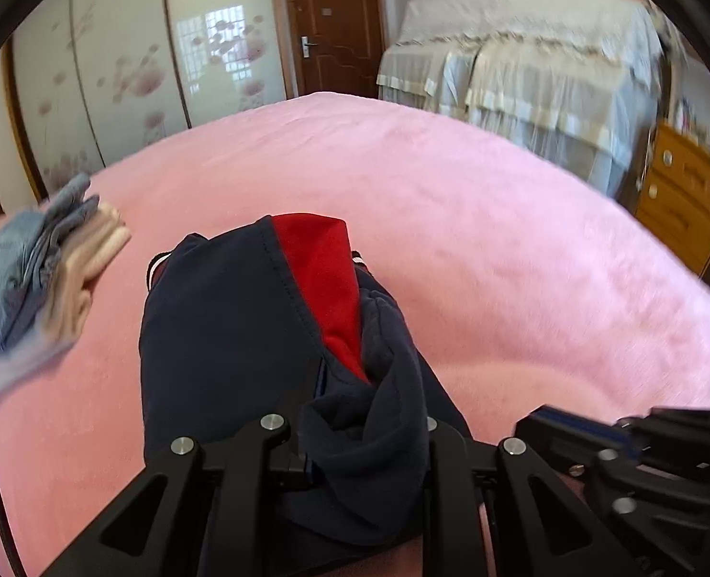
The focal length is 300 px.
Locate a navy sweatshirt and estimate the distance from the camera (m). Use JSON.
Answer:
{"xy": [230, 332], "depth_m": 0.126}

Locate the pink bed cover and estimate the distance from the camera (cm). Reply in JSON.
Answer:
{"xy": [487, 236], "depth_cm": 25.1}

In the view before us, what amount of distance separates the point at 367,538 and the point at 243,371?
0.083 meters

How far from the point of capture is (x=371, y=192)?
32.8 cm

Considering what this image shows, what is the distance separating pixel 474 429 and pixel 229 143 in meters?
0.778

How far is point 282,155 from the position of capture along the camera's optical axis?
18.68 inches

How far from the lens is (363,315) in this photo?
0.391 feet

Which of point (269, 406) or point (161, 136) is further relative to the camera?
point (161, 136)

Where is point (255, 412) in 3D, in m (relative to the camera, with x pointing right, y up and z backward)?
(-0.039, -0.049, -0.103)

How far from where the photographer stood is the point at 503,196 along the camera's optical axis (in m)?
0.305

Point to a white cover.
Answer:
[536, 64]

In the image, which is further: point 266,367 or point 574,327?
point 574,327

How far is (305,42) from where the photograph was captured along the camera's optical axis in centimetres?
186.2

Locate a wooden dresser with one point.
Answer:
[679,199]

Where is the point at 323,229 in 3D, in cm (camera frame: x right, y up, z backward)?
(-1.7, 3.2, -15.6)

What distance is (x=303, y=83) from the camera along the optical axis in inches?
83.83

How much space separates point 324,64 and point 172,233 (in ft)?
8.577

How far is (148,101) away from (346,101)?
146.0cm

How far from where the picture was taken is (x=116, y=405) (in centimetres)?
14.7

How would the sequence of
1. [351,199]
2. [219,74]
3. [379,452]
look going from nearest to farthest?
[379,452] → [351,199] → [219,74]

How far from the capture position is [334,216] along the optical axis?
298mm
